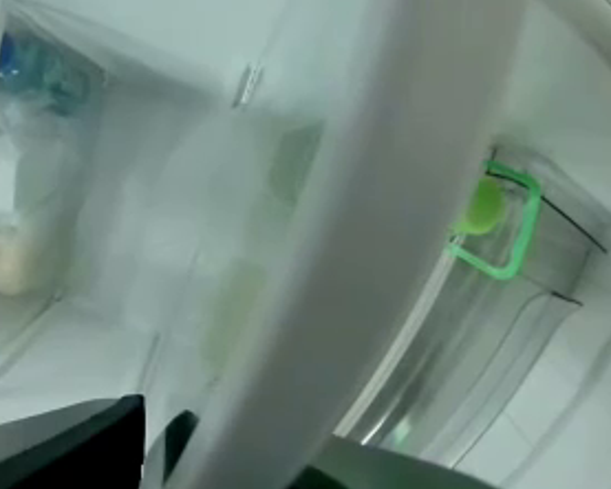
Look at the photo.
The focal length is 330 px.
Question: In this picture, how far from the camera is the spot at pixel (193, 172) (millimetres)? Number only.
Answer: 468

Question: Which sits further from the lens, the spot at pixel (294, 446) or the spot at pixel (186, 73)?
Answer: spot at pixel (186, 73)

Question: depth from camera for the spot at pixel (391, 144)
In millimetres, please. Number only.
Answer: 50

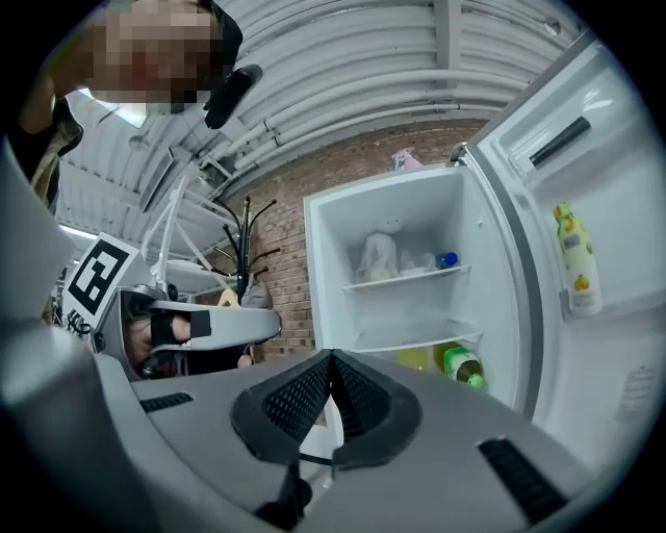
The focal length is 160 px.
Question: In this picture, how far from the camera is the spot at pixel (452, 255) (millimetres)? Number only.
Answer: 429

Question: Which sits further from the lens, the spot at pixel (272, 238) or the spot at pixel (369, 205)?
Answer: spot at pixel (272, 238)

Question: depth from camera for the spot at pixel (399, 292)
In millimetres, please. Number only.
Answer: 687

